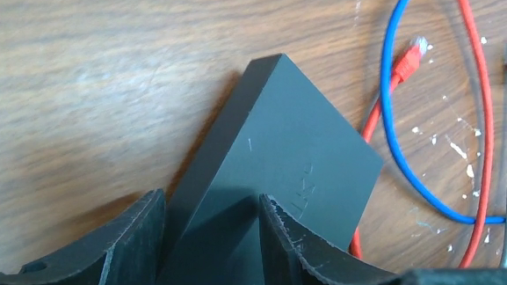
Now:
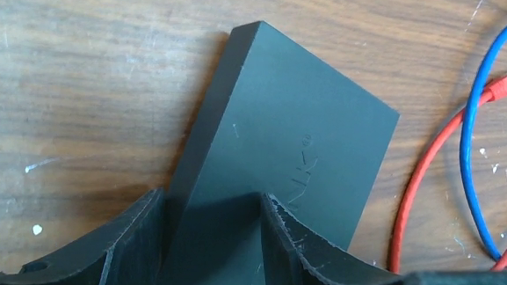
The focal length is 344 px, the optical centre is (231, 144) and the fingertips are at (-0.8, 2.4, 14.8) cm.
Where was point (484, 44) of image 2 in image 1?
[379, 30]
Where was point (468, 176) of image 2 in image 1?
[403, 163]
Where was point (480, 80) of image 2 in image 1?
[386, 66]
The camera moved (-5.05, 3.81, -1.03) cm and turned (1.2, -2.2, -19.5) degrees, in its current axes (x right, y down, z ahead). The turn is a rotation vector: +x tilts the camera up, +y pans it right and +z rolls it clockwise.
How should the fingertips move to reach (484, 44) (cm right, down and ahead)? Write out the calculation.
Match in image 1: (379, 30)
Lens distortion: small
Without the rotation = (379, 30) rotated by (-1.2, 2.2, 19.5) degrees = (423, 94)
Parallax in x = 423 − 484 = -61 px
Pixels from centre = 423 − 231 = 192 px
Depth = (focal length × move right − pixels from centre × move ahead) ÷ parallax = (344 × (-5.05) − 192 × (-1.03)) ÷ (-61) = (-1737.2 − (-197.76)) ÷ (-61) = -1539.44 ÷ (-61) = 25.2 cm
Right of the camera ≈ 18.8 cm
Down from the camera ≈ -7.4 cm
Offset = (right, down, depth) − fingertips = (18.8, -7.4, 25.2) − (-0.8, 2.4, 14.8) = (19.6, -9.8, 10.4) cm
Between the fingers? no
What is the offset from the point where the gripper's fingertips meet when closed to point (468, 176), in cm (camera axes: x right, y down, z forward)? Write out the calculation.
Match in image 1: (403, 163)
Lens distortion: small
Without the rotation = (403, 163) rotated by (-1.2, 2.2, 19.5) degrees = (402, 230)
Parallax in x = 402 − 468 = -66 px
Pixels from centre = 402 − 231 = 171 px
Depth = (focal length × move right − pixels from centre × move ahead) ÷ parallax = (344 × (-5.05) − 171 × (-1.03)) ÷ (-66) = (-1737.2 − (-176.13)) ÷ (-66) = -1561.07 ÷ (-66) = 23.7 cm
Right of the camera ≈ 16.6 cm
Down from the camera ≈ 2.2 cm
Offset = (right, down, depth) − fingertips = (16.6, 2.2, 23.7) − (-0.8, 2.4, 14.8) = (17.4, -0.2, 8.9) cm
Between the fingers? no
